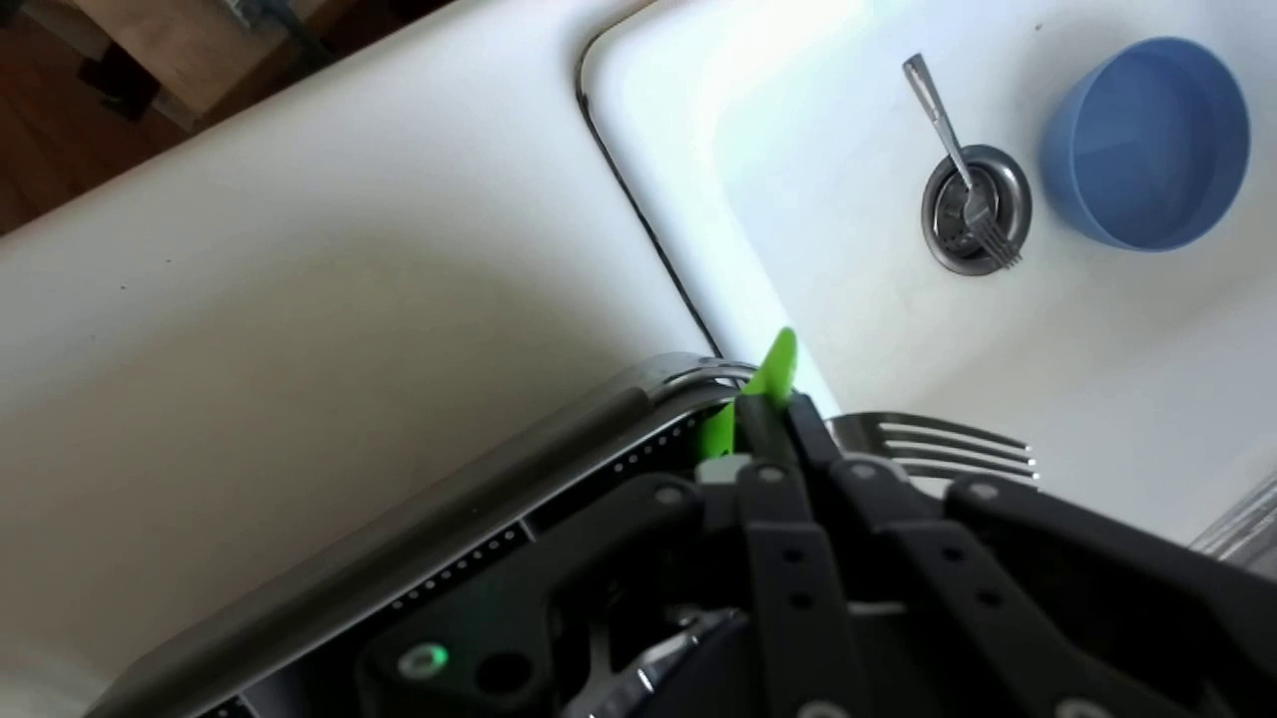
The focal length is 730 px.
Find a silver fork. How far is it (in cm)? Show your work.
Pixel: (978, 215)
Opposite edges: (905, 61), (1006, 267)
Span in pixels = √((1006 - 905)² + (267 - 61)²) = 229 px
Real span ≈ 20.4 cm
Depth = focal length · real span / span in pixels = 730 · 20.4 / 229 = 65.0 cm
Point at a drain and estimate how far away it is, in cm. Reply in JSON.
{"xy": [1000, 178], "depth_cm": 64.6}
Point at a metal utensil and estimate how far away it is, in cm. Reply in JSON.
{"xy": [942, 450], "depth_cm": 22.9}
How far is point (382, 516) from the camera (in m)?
0.334
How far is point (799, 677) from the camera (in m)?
0.074
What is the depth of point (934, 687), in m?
0.084
